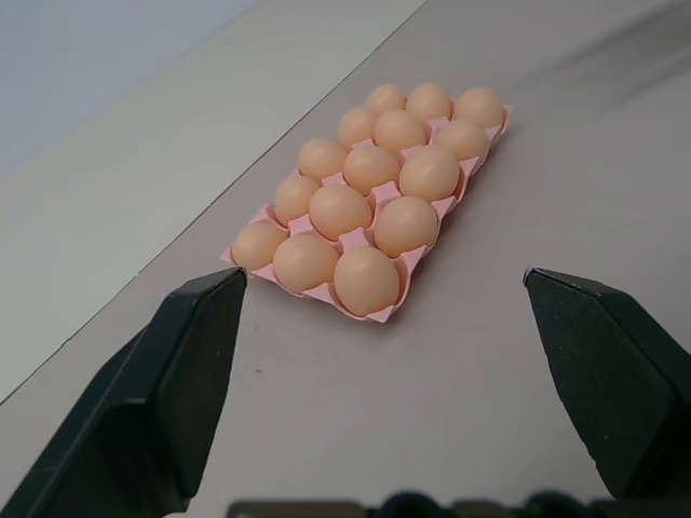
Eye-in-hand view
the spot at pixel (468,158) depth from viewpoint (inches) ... 11.6
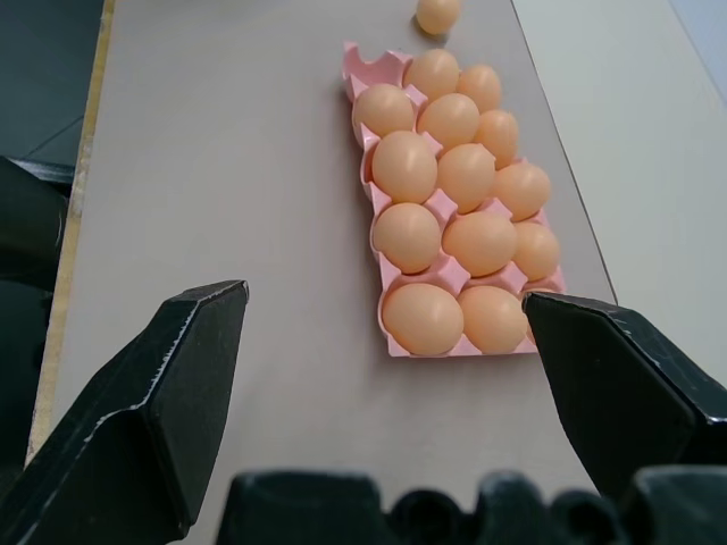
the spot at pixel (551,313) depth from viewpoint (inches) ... 3.6
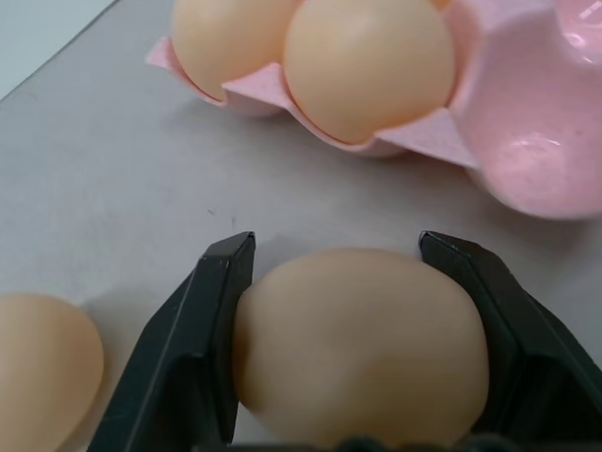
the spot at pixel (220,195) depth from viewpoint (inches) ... 4.8
